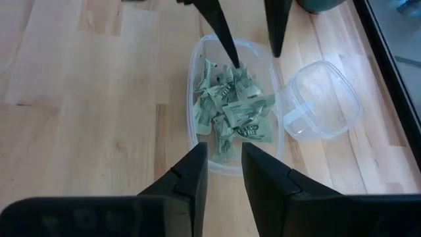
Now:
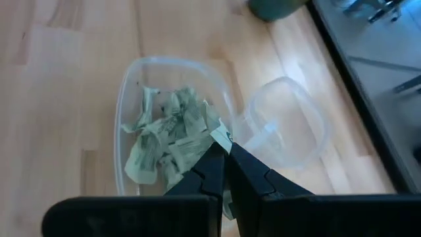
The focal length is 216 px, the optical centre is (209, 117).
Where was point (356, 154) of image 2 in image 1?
[386, 142]
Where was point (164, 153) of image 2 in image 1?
[218, 113]
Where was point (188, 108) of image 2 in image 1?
[240, 79]
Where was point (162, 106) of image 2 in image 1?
[218, 77]
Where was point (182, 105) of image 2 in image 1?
[236, 76]
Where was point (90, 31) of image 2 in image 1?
[163, 12]
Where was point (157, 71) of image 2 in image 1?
[213, 49]
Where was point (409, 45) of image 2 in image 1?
out of view
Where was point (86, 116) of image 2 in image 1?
[160, 78]
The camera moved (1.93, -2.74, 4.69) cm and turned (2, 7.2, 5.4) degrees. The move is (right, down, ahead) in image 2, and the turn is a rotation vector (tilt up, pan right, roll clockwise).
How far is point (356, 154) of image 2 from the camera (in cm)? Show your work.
Same point in image 1: (386, 142)
Lens distortion: small
Without the rotation = (386, 142) rotated by (-2, -7.2, -5.4) degrees = (347, 133)
Shift in y = 133 - 154 = -21 px
Pixels from centre = 133 - 117 = 16 px
Depth = (focal length × move down - pixels from centre × move ahead) / shift = (216 × (-2.74) - 16 × 4.69) / (-21) = (-591.84 - 75.04) / (-21) = -666.88 / (-21) = 31.8 cm
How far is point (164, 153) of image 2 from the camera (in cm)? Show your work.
Same point in image 1: (218, 113)
Lens distortion: small
Without the rotation = (218, 113) rotated by (-2, -7.2, -5.4) degrees = (191, 121)
Shift in y = 121 - 153 = -32 px
Pixels from centre = 121 - 117 = 4 px
Depth = (focal length × move down - pixels from centre × move ahead) / shift = (216 × (-2.74) - 4 × 4.69) / (-32) = (-591.84 - 18.76) / (-32) = -610.6 / (-32) = 19.1 cm
